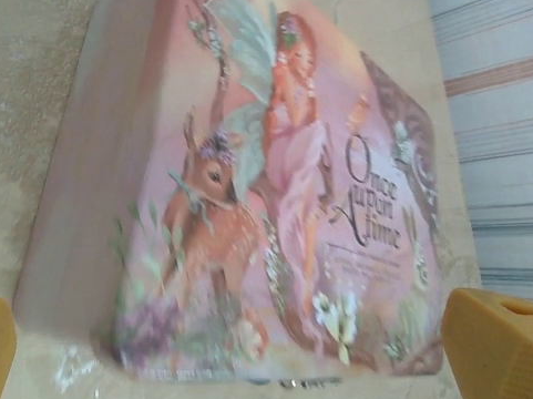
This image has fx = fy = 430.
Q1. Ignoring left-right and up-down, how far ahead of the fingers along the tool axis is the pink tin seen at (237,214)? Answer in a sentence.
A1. To be level with the pink tin seen at (237,214), the gripper must still advance 2.6 inches.

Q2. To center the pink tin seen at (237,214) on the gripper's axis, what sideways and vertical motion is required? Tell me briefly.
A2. Go 0.2 inches to the right and 0.8 inches down.

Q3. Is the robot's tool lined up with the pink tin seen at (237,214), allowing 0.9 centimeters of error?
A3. no

